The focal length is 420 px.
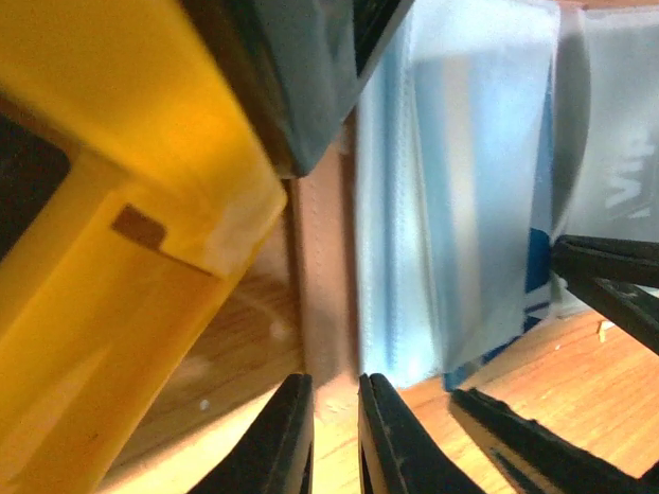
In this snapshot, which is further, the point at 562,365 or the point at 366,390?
the point at 562,365

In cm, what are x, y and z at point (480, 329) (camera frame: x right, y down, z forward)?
(4.4, 2.4, 12.0)

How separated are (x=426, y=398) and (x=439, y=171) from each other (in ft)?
0.237

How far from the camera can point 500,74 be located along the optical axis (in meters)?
0.103

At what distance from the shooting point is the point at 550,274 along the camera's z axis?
5.37 inches

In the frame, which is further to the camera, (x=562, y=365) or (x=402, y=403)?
(x=562, y=365)

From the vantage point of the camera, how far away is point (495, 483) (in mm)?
157

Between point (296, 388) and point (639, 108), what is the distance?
0.149m

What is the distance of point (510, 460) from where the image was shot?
104mm

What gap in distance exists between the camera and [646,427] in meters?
0.213

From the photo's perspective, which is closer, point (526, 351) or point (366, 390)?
point (366, 390)

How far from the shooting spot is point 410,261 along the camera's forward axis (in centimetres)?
10.0

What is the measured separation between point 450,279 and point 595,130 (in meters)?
0.074

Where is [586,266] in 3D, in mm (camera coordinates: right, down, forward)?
(79, 6, 126)

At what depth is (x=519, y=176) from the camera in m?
0.115

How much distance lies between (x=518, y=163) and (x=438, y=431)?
0.289ft

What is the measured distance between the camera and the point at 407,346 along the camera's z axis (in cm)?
10.7

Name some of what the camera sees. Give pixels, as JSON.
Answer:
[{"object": "yellow bin", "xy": [89, 206]}]
